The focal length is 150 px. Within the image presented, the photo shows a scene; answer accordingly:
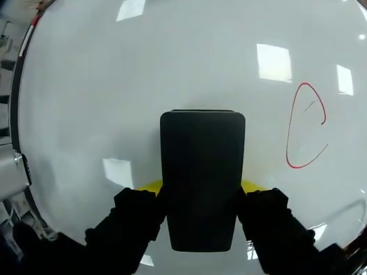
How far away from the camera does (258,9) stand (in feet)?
0.287

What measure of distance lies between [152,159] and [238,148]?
0.246 feet

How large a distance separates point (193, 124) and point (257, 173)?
0.250 ft

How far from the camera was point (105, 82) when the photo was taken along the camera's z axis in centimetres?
12.3

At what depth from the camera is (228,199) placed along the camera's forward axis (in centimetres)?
8.8

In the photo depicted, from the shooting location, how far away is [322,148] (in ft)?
0.325

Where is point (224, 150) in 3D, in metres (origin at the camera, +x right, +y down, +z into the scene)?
(0.024, 0.008, 0.084)

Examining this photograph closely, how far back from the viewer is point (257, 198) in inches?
2.90

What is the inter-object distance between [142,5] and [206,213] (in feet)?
0.655

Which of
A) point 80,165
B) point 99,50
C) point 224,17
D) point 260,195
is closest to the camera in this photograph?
point 260,195

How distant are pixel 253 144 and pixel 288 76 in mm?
68

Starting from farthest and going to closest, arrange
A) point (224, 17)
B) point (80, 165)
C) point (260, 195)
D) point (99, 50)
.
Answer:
point (80, 165)
point (99, 50)
point (224, 17)
point (260, 195)

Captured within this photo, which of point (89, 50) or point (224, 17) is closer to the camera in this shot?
point (224, 17)

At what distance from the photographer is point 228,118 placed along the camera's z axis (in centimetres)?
8.1

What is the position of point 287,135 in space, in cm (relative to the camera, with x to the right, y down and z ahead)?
(8.9, 0.0, 10.5)

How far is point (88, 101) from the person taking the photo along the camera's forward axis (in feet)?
0.425

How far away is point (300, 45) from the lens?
0.285 feet

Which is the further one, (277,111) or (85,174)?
(85,174)

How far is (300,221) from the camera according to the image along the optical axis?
114mm

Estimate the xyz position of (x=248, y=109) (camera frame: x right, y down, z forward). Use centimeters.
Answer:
(5.1, -2.1, 10.7)

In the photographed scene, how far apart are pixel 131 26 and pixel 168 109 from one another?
0.317 ft

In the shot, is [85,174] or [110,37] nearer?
[110,37]
